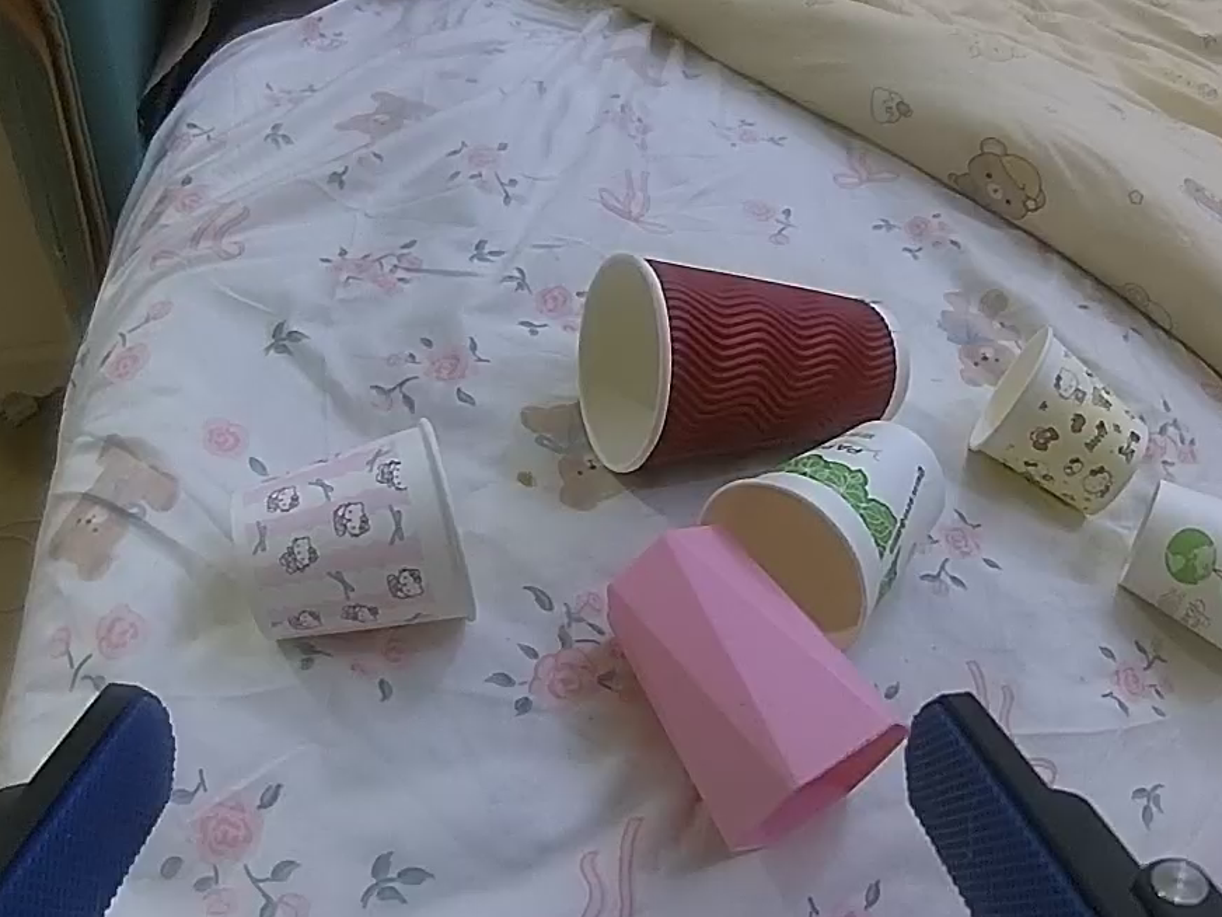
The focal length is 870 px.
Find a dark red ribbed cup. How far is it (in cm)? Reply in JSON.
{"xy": [744, 384], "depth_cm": 32.1}
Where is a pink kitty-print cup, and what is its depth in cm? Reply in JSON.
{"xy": [359, 553], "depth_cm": 26.3}
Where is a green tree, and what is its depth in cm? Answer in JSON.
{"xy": [1200, 564], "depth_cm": 28.9}
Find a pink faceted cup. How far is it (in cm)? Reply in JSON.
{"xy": [744, 693], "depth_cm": 23.8}
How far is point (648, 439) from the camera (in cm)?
31.8
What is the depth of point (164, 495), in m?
0.310
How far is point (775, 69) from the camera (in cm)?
59.0
